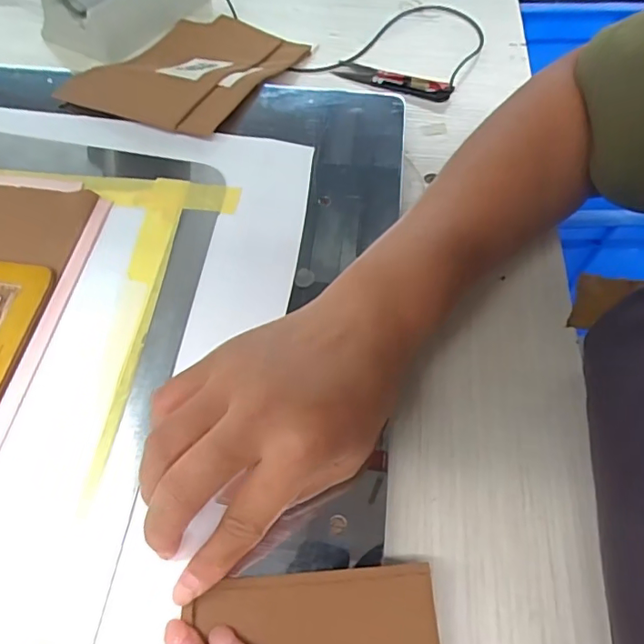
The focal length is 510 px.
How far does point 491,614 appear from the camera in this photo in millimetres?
237

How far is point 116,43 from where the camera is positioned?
46.7 cm

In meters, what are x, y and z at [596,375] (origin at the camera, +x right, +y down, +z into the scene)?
(0.127, 0.025, 0.240)

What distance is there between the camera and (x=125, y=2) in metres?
0.47

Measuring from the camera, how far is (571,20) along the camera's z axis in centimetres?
61.6

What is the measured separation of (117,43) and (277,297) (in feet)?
1.06

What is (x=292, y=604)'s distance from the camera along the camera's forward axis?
0.720 ft

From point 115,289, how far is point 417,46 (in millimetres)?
373

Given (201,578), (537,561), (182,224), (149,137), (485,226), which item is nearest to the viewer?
(201,578)

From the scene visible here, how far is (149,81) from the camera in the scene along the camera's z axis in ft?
1.38

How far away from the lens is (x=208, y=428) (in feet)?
0.68

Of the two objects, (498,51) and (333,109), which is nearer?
(333,109)

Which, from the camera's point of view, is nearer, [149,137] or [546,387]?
[546,387]

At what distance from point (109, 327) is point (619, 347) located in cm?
26.1

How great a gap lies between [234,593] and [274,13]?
52.2 centimetres

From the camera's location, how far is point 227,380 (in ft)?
0.72

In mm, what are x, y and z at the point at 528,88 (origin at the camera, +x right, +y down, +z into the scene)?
(129, -146, 323)

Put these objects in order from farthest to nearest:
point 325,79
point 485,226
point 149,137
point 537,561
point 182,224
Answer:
point 325,79, point 149,137, point 182,224, point 485,226, point 537,561

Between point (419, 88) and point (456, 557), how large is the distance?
0.37m

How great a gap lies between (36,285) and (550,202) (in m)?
0.31

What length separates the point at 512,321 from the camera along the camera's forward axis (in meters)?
0.33

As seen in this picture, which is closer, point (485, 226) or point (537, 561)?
point (537, 561)

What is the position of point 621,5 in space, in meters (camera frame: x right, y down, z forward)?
(0.357, -0.378, 0.616)
